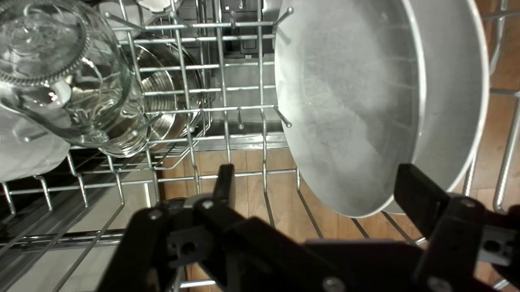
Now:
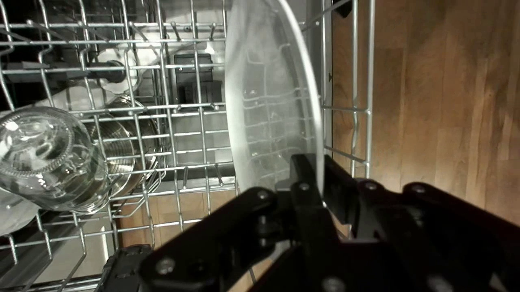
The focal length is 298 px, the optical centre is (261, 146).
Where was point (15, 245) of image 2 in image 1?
[48, 190]
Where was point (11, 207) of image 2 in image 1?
[30, 139]
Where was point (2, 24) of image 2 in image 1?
out of view
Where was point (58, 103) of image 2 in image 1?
hidden
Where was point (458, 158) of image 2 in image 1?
out of view
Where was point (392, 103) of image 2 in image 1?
hidden
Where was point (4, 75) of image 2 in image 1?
out of view
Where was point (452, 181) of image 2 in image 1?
out of view
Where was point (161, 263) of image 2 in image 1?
on the gripper
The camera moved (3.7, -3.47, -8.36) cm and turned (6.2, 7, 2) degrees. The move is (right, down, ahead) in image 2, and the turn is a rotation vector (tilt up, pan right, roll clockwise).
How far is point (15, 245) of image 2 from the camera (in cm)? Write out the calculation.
Same point in image 1: (48, 190)
Lens distortion: small
Without the rotation = (48, 190) rotated by (-6.2, -7, -2) degrees = (-17, 239)
Disparity in x = -17 - 15 = -32 px
Pixels from centre = -17 - 261 = -278 px
Depth = (focal length * move right - pixels from centre * move ahead) / disparity = (298 * 3.7 - (-278) * (-8.36)) / (-32) = (1102.6 - 2324.08) / (-32) = -1221.48 / (-32) = 38.2 cm
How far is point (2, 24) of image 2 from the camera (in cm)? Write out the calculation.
Same point in image 1: out of view, so can't triangulate
Depth: about 34.9 cm
